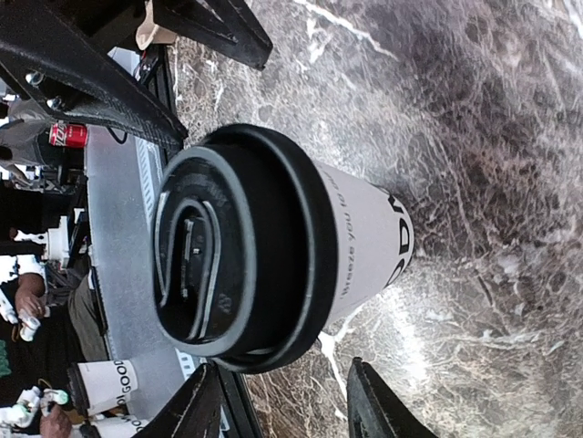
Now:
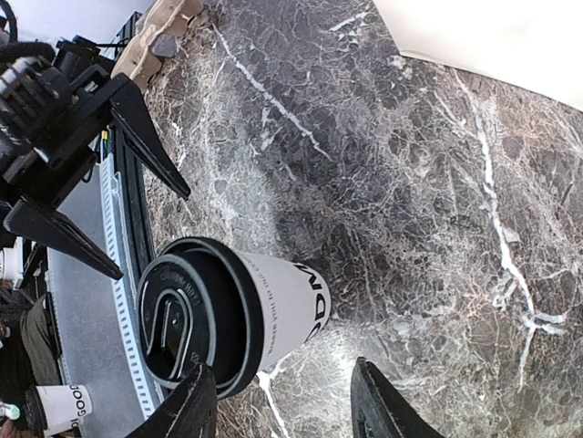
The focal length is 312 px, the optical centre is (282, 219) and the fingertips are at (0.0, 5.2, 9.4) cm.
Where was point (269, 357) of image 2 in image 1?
[343, 300]
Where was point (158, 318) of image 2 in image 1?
[176, 250]
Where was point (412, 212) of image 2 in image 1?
[508, 109]
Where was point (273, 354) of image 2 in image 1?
[349, 296]
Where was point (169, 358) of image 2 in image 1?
[191, 309]
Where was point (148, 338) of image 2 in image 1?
[163, 282]
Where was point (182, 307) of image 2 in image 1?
[204, 223]
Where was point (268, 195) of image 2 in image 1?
[323, 112]
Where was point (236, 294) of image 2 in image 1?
[293, 197]
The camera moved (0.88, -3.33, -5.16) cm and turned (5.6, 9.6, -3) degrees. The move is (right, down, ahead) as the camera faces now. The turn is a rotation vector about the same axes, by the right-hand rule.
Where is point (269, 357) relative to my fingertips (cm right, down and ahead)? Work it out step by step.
Match in image 1: (343, 300)
Lens distortion: too large to triangulate
Depth by eye ≈ 14.2 cm
Right of the camera ≈ -0.7 cm
Down from the camera ≈ 6.7 cm
Offset = (right, down, depth) − fingertips = (-0.7, 6.7, 14.2) − (0.0, 5.2, 9.4) = (-0.7, 1.5, 4.8) cm
If I closed now, would that point be between the fingertips? no
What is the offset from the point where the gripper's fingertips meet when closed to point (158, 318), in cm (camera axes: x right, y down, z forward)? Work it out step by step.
Match in image 1: (176, 250)
Lens distortion: too large to triangulate
Depth by eye ≈ 15.0 cm
Right of the camera ≈ -6.5 cm
Down from the camera ≈ 5.2 cm
Offset = (right, down, depth) − fingertips = (-6.5, 5.2, 15.0) − (0.0, 5.2, 9.4) = (-6.5, 0.0, 5.6) cm
If I closed now, would that point be between the fingertips? no
